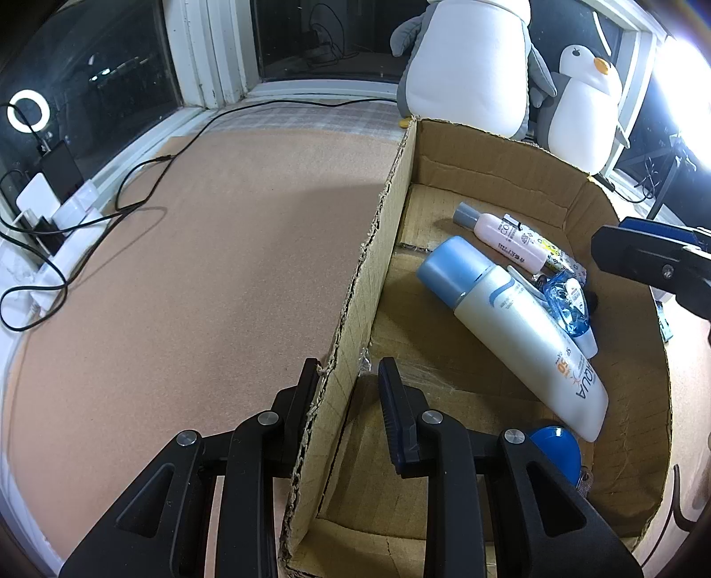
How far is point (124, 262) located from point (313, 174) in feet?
0.625

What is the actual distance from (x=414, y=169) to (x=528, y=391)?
0.186m

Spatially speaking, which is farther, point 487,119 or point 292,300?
point 487,119

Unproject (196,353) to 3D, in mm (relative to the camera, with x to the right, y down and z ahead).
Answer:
(-91, 34, 139)

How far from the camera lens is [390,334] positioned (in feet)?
0.467

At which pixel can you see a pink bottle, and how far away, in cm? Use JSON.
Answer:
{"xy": [502, 235], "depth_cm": 15.6}

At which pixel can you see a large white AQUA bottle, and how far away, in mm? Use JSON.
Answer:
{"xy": [520, 329], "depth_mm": 113}

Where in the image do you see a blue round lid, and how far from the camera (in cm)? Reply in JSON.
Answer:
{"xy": [555, 449], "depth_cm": 8.8}

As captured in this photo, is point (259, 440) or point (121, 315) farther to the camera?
point (121, 315)

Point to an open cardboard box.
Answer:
[382, 249]

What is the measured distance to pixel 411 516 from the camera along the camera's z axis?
9.2cm

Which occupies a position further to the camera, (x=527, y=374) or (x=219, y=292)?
(x=219, y=292)

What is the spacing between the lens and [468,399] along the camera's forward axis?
0.121 m

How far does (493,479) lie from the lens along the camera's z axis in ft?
0.199

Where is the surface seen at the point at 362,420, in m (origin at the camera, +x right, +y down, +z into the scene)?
(0.005, 0.058, 0.117)

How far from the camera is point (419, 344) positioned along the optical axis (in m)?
0.139

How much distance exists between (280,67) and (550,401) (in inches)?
23.57

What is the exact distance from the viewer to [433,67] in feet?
0.735

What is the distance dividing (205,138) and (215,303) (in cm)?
29.3

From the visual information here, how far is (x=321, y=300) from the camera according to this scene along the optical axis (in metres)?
0.158

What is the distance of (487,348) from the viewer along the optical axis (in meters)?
0.135
